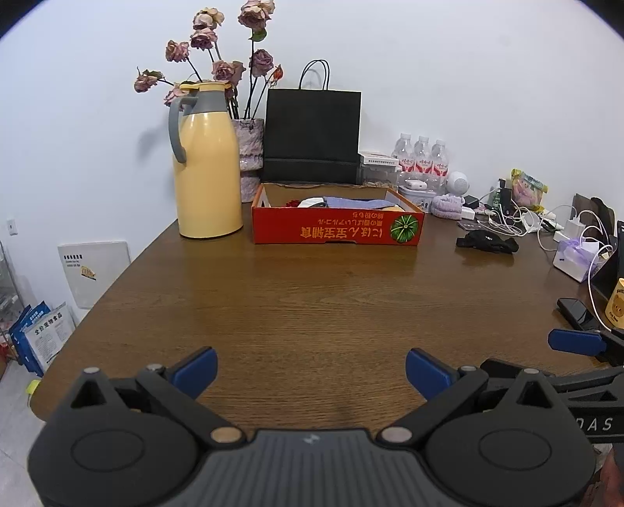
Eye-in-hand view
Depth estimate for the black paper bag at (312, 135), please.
about 699 millimeters

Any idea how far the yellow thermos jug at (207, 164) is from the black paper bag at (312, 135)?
about 341 millimeters

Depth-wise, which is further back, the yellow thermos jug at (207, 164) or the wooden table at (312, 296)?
the yellow thermos jug

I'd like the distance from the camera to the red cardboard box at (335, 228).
about 520 millimeters

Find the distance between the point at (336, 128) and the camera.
about 689 millimeters

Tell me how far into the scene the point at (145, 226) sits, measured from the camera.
about 898 millimeters

